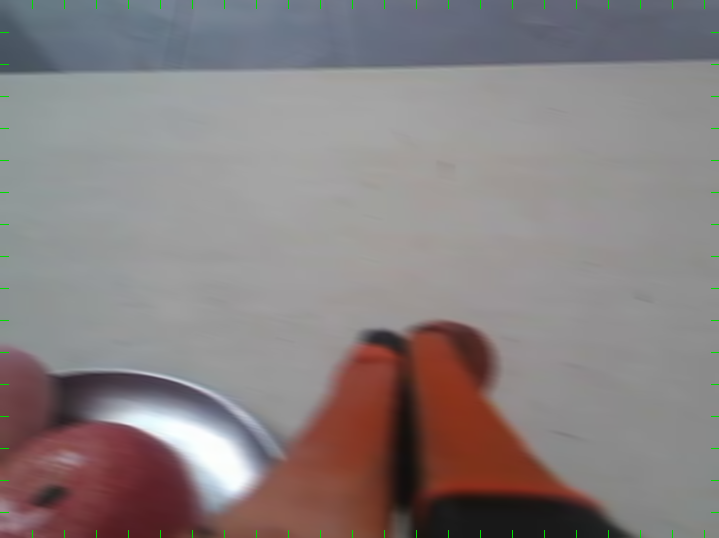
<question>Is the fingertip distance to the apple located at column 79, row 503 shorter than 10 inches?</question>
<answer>yes</answer>
